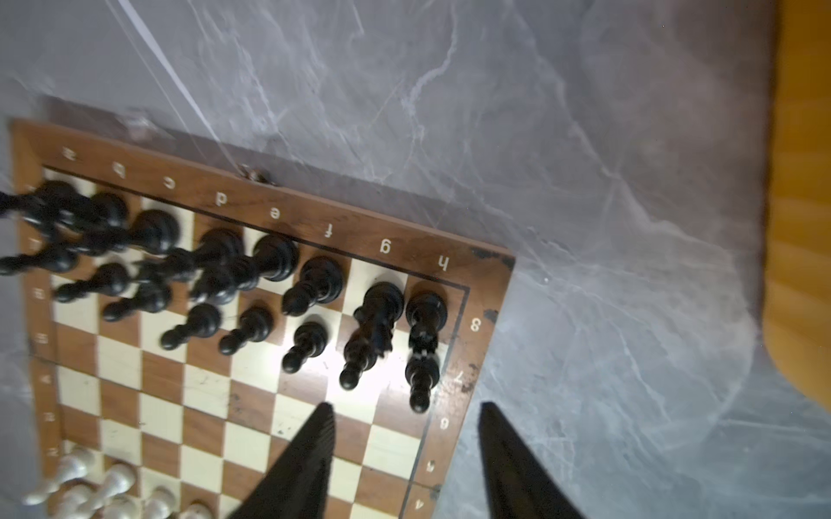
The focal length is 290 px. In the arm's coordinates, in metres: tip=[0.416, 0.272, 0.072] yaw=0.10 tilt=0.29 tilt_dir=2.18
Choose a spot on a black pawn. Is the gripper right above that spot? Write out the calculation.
Black pawn: pixel (420, 382)
Going straight down, the gripper lands at: (407, 388)
Gap right in the picture ≈ 0.004 m
Gap up in the picture ≈ 0.001 m
Picture right, in the arm's axes = (cos(yaw), sin(yaw)) = (cos(0.10), sin(0.10)) = (0.995, 0.100)
Picture up, in the arm's axes = (-sin(yaw), cos(yaw)) = (-0.100, 0.995)
Move = gap right × picture right + gap up × picture up = 0.004 × (0.995, 0.100) + 0.001 × (-0.100, 0.995) = (0.004, 0.001) m
Goal = tip + move = (0.416, 0.272) + (0.004, 0.001) = (0.420, 0.273) m
Distance to move = √(0.004² + 0.001²) = 0.004 m
Lined up (within 0.02 m)? 0.004 < 0.02, so yes
